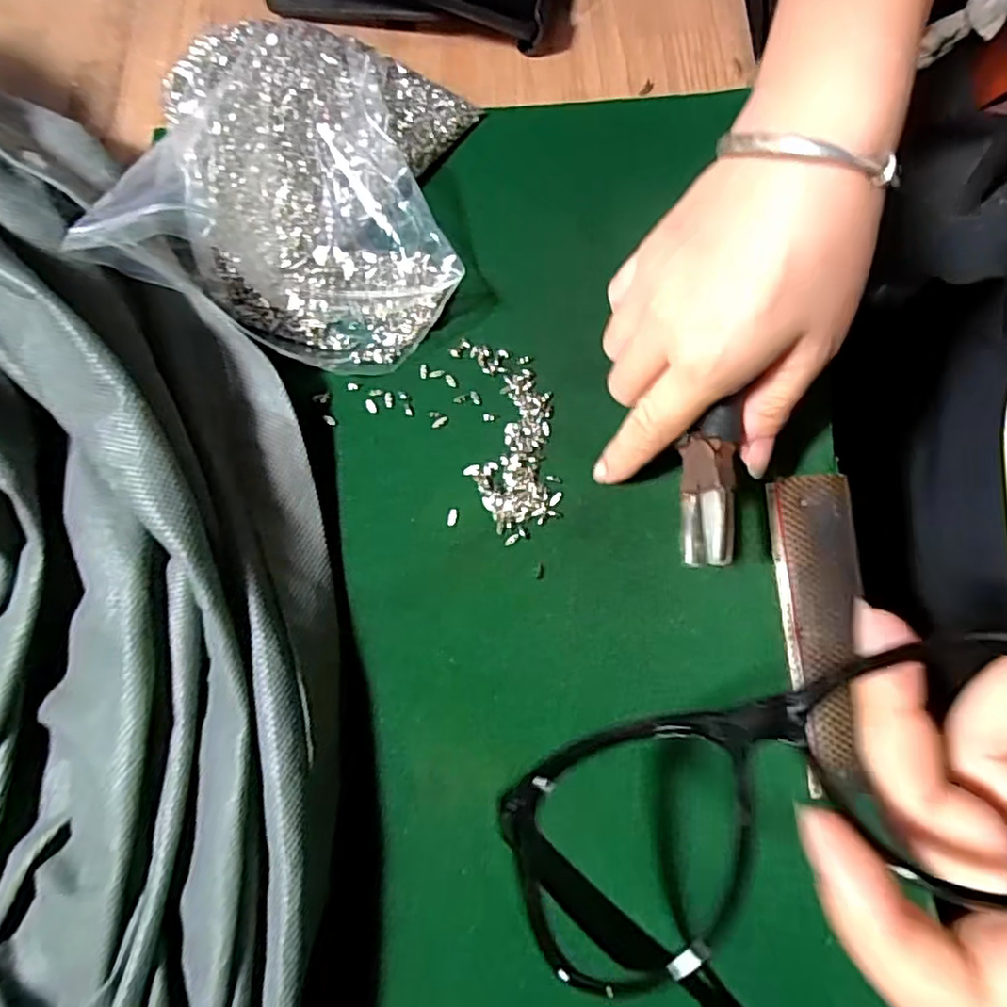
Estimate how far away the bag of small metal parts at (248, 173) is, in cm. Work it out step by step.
Endpoints: (165, 117), (463, 266)
Actual size: about 15.4 cm
Size in the image = sqrt((463 - 165)^2 + (266 - 117)^2) = 333 px
Focal length: about 650 px
Depth = focal length * actual size / size in the image = 650 * 15.4 / 333 = 30.1 cm
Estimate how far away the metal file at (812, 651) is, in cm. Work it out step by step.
Endpoints: (807, 476), (854, 807)
Actual size: about 13.1 cm
Size in the image = sqrt((854 - 807)^2 + (807 - 476)^2) = 334 px
Depth = focal length * actual size / size in the image = 650 * 13.1 / 334 = 25.5 cm
